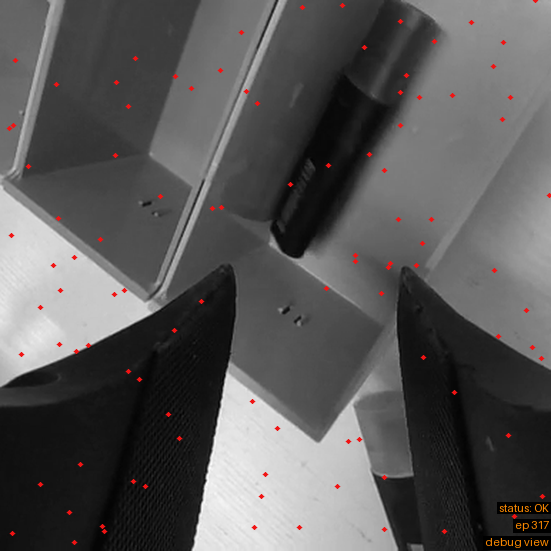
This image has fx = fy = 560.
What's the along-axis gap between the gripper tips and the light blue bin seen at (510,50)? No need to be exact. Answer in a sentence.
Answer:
To be level with the light blue bin seen at (510,50), the gripper must still advance 9 cm.
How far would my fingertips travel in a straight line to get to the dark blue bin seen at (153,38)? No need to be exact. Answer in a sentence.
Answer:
The distance from the fingertips to the dark blue bin seen at (153,38) is 14 cm.
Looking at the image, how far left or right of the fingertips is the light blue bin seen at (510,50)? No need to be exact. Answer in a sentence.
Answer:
Measured sideways from the fingers, the position of the light blue bin seen at (510,50) is 7 cm right.
